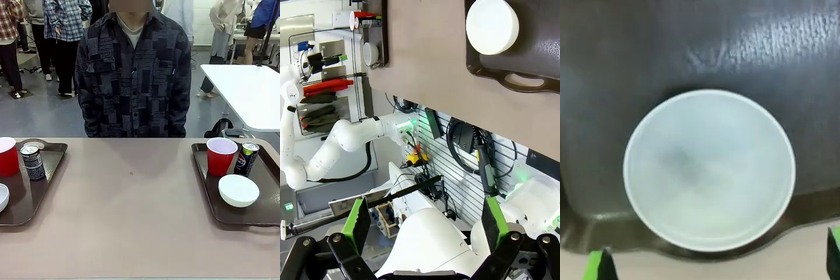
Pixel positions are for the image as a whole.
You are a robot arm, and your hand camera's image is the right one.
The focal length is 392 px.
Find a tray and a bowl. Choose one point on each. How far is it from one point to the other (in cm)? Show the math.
Tray: pixel (789, 64), depth ≈ 29.8 cm
Bowl: pixel (709, 169), depth ≈ 30.1 cm
Gap across the image ≈ 10.2 cm
Depth gap = 30.1 − 29.8 = 0.3 cm
Straight-line distance = √(gap across the image² + depth gap²) = √(10.2² + 0.3²) = 10.2 cm
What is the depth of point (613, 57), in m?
0.292
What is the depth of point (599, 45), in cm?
29.0
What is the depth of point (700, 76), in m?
0.295
